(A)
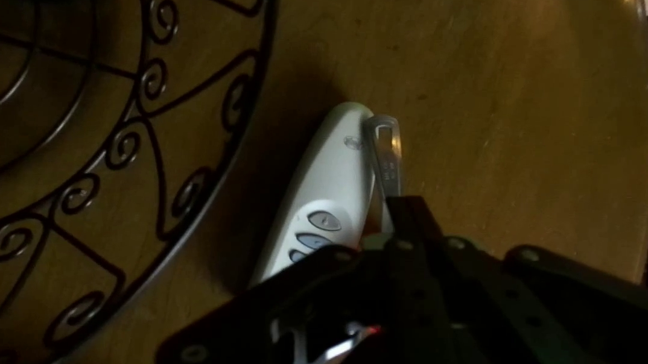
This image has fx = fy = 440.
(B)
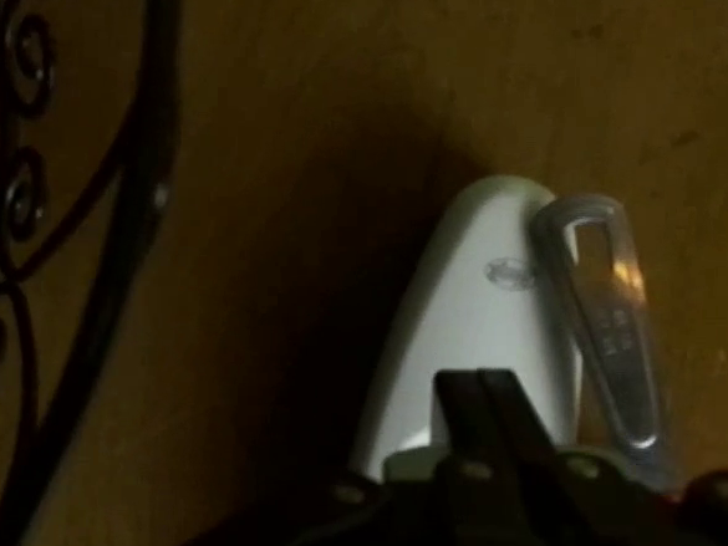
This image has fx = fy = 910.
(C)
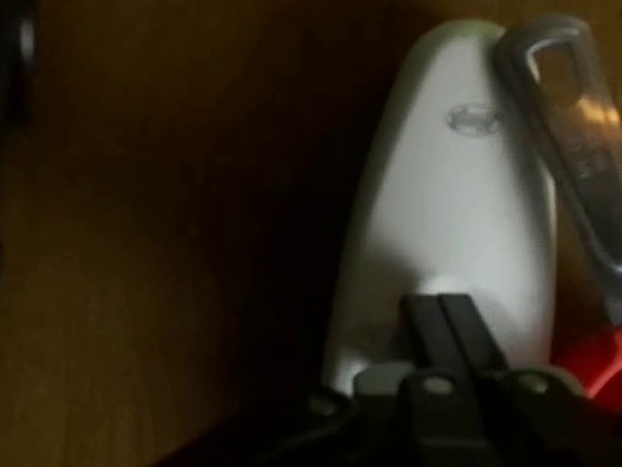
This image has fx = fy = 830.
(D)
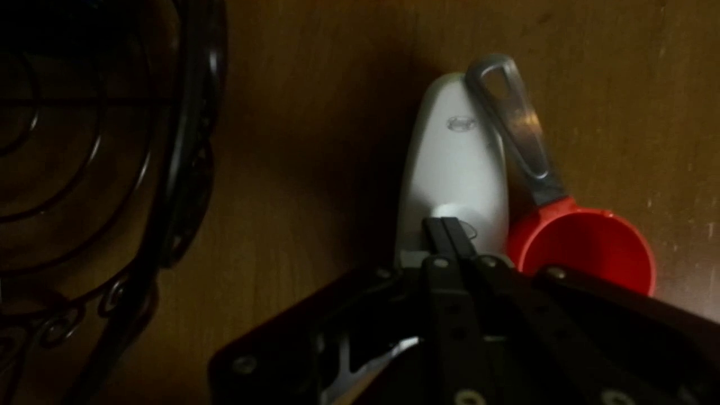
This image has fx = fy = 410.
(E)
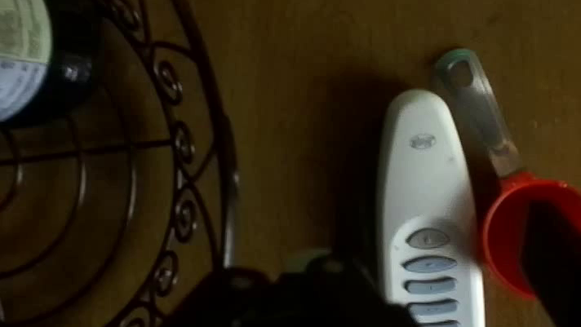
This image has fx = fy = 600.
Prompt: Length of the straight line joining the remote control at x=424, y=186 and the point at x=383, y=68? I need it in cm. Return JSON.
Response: {"answer_cm": 6.1}

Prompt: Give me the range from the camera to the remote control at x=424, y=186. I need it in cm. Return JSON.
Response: {"answer_cm": 27.5}

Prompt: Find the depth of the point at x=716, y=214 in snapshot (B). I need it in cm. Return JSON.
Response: {"answer_cm": 23.2}

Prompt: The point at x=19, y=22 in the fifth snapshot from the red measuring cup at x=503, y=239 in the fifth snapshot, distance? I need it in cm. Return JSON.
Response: {"answer_cm": 21.5}

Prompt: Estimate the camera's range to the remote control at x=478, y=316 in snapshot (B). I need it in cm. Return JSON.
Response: {"answer_cm": 20.4}

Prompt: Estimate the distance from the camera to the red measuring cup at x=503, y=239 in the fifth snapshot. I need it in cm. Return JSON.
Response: {"answer_cm": 27.0}

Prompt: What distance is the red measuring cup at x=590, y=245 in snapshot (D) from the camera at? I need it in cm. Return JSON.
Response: {"answer_cm": 18.1}

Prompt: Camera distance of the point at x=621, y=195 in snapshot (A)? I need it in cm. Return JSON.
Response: {"answer_cm": 32.9}

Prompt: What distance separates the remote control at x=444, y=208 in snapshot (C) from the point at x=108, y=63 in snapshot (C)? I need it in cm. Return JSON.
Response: {"answer_cm": 8.7}

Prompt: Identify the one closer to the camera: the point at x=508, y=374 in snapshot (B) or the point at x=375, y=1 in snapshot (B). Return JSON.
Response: {"answer": "point at x=508, y=374 in snapshot (B)"}

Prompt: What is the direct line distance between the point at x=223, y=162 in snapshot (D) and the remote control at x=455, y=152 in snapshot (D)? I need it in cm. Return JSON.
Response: {"answer_cm": 11.2}

